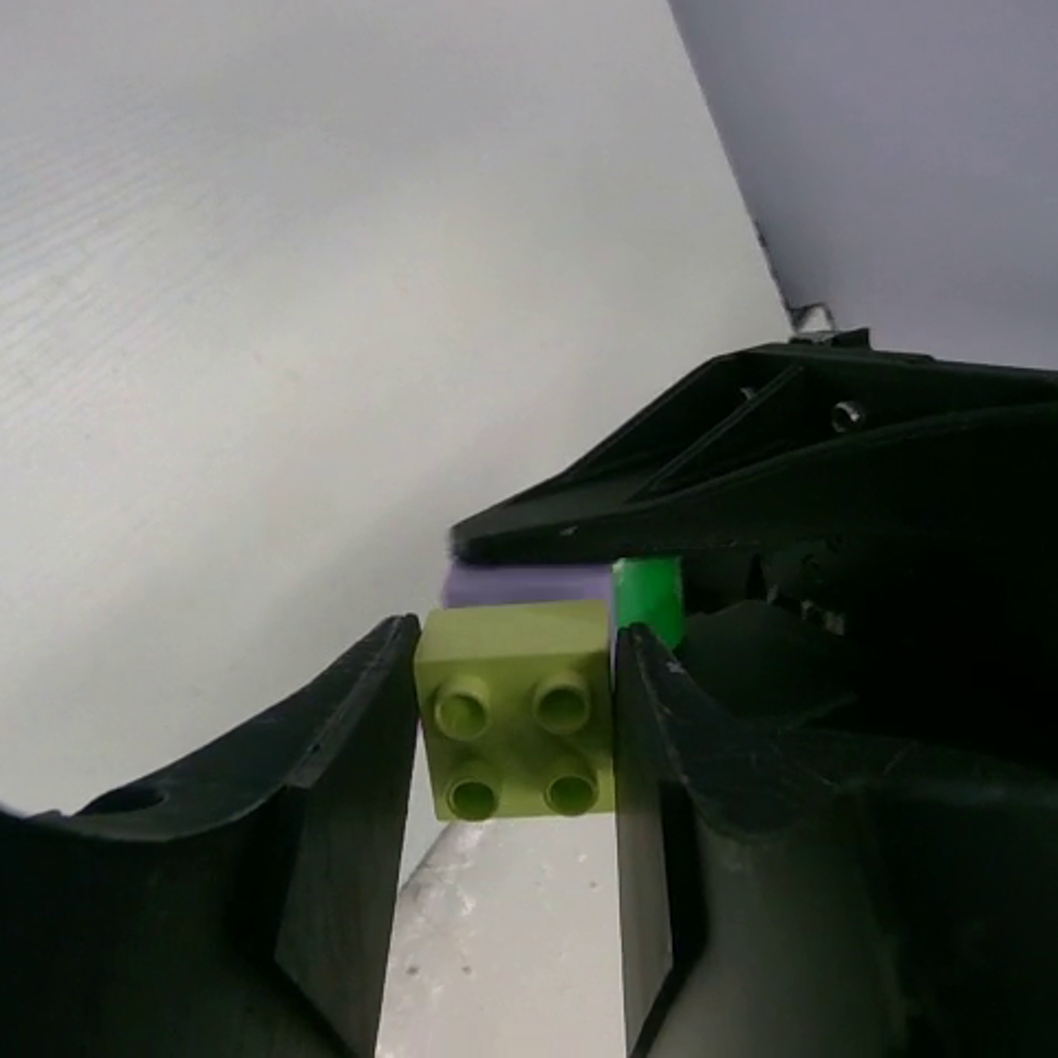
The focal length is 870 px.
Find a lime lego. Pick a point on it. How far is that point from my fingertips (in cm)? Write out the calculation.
Where the fingertips would meet: at (508, 640), depth ≈ 14.9 cm
Lime lego: at (516, 710), depth ≈ 13.3 cm
Ahead = object depth − fingertip depth = 13.3 − 14.9 = -1.6 cm
Right of the fingertips ≈ 0.2 cm
Down from the fingertips ≈ 0.9 cm
Total distance = √(ahead² + right² + down²) = √((-1.6)² + 0.2² + 0.9²) = 1.8 cm
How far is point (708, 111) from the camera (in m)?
0.611
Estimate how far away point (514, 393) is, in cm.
47.1
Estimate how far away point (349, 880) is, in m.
0.094
